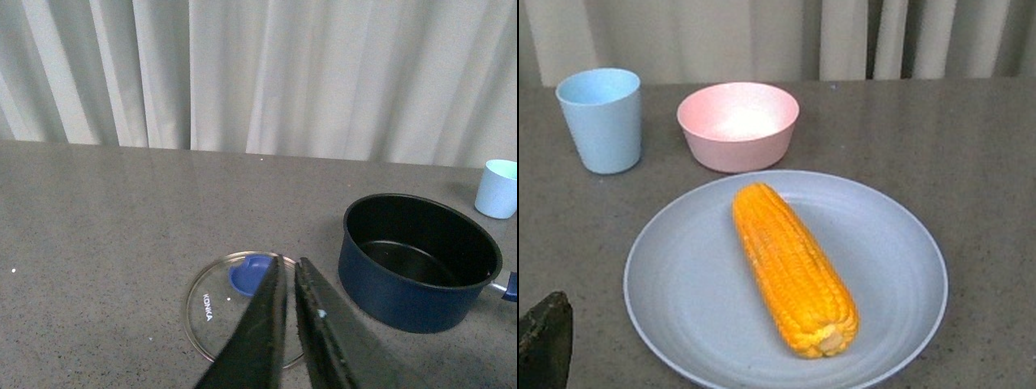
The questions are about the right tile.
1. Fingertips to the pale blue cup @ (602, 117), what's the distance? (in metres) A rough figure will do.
0.44 metres
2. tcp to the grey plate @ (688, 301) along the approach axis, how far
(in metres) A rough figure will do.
0.23 metres
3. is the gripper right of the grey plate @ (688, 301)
yes
